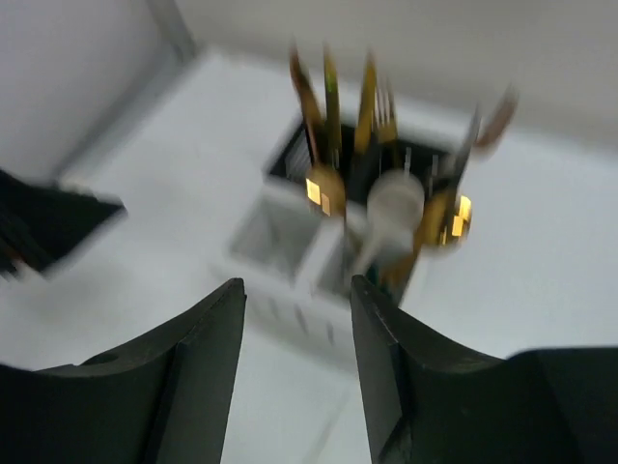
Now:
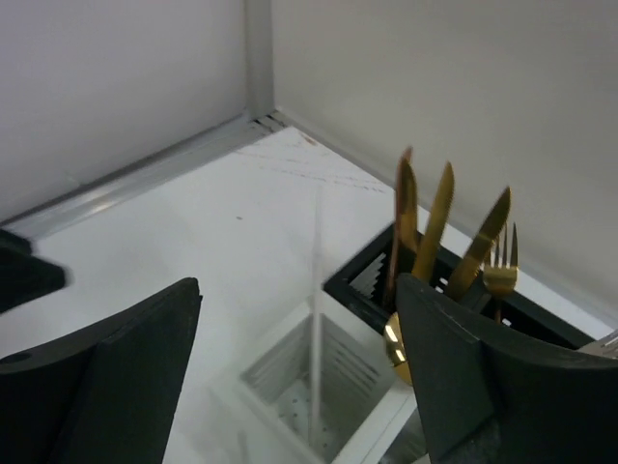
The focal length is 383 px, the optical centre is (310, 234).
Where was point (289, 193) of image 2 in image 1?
[228, 108]
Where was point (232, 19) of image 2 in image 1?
out of view
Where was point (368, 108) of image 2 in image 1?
[268, 2]
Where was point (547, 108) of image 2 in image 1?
out of view
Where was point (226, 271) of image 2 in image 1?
[202, 189]
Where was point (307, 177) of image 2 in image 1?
[239, 87]
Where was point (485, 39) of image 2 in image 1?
out of view
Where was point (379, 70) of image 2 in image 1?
out of view
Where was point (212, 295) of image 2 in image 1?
[199, 211]
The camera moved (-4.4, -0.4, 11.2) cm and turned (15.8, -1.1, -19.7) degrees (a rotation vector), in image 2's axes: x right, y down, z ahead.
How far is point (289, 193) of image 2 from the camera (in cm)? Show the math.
In image 1: (228, 108)
Lens distortion: small
With the camera's turn undone = (228, 108) rotated by (-15.8, 1.1, 19.7) degrees = (267, 199)
Disparity in x = 267 - 289 = -22 px
Pixels from centre = 267 - 310 = -43 px
Depth = (focal length * move right - pixels from centre * move ahead) / disparity = (383 * (-4.4) - (-43) * 11.2) / (-22) = (-1685.2 - (-481.6)) / (-22) = -1203.6 / (-22) = 54.7 cm
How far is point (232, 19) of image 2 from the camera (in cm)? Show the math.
In image 1: out of view, so can't triangulate
Depth ~ 66.2 cm
